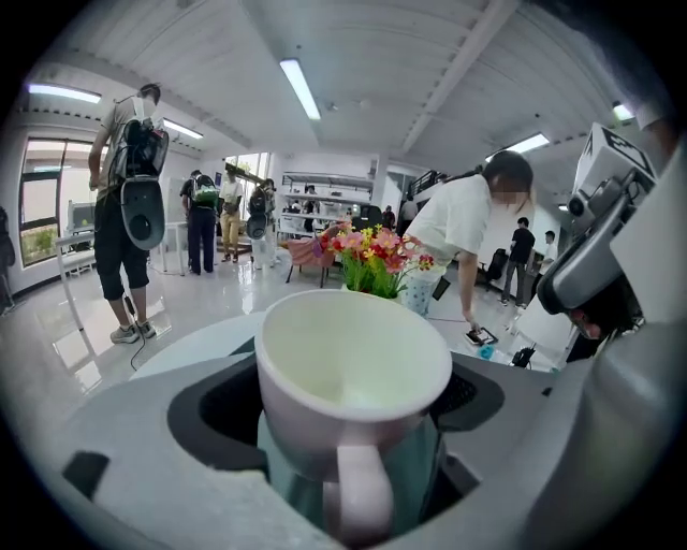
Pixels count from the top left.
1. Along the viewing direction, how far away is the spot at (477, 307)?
About 223 centimeters.
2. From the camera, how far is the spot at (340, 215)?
About 321 centimeters.
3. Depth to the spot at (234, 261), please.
About 281 centimeters.
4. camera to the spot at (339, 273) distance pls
About 306 centimeters.
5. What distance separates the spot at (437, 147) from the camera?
About 255 centimeters.
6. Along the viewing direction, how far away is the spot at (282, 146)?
About 321 centimeters.
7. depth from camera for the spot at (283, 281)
About 226 centimeters.
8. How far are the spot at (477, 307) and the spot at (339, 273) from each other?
About 252 centimeters.
